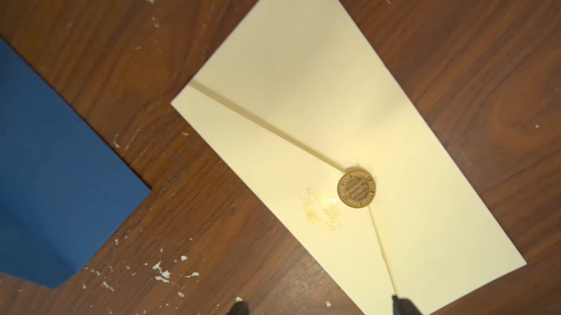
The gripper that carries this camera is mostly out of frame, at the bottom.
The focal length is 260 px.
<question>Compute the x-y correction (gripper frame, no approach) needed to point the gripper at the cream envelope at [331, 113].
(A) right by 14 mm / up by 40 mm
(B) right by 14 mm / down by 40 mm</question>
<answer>A</answer>
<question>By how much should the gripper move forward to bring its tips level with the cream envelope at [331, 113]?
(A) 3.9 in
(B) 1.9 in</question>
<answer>A</answer>
